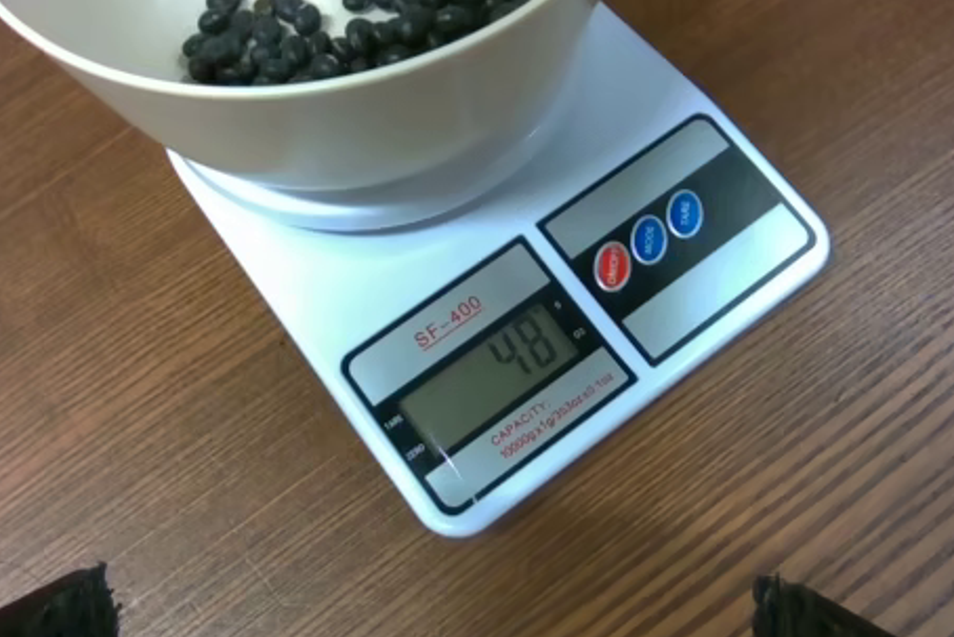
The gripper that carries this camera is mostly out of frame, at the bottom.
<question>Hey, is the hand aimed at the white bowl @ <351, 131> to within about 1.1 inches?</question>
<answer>No.</answer>
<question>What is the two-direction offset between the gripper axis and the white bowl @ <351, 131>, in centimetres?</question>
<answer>2.0 to the left, 5.4 up</answer>
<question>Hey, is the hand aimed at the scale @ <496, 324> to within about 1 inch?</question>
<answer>Yes.</answer>
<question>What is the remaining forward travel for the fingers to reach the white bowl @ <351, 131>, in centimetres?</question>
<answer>8.1</answer>
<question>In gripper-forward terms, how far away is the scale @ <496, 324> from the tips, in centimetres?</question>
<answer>11.6</answer>
